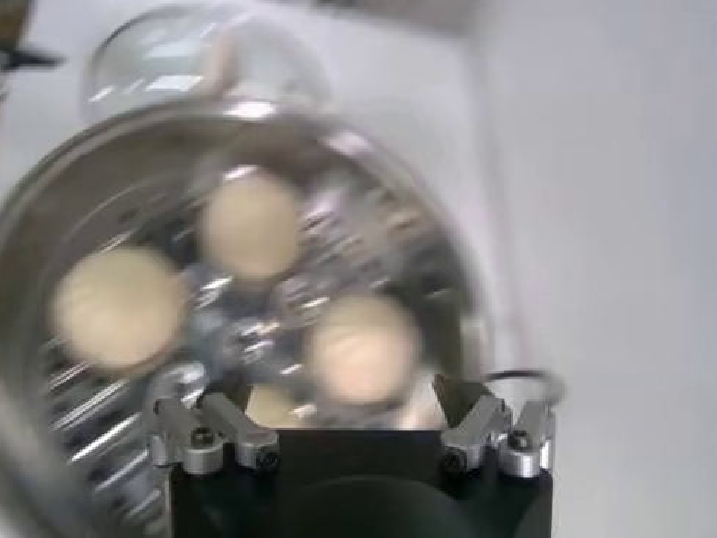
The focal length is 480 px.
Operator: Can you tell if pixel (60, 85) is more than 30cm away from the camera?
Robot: Yep
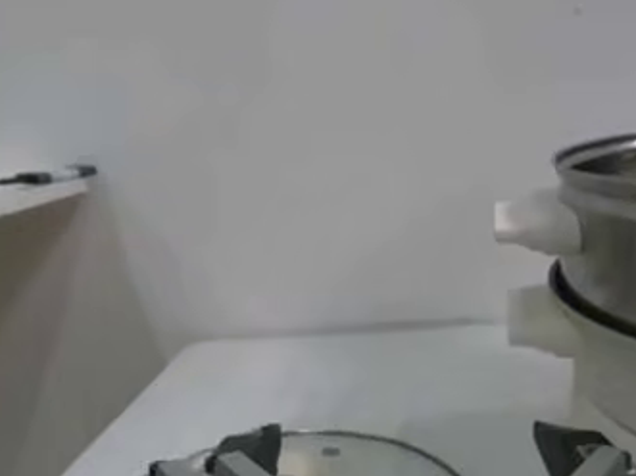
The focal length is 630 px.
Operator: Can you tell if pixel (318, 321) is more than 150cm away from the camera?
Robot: Nope
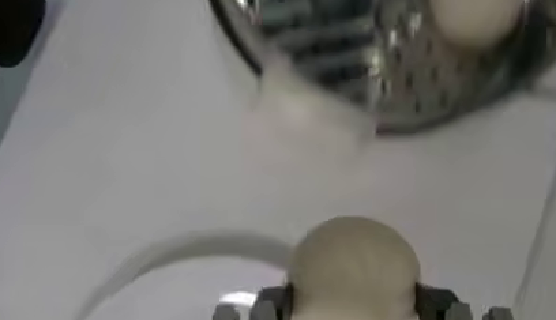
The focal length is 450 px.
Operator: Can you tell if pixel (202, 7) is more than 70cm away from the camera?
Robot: Nope
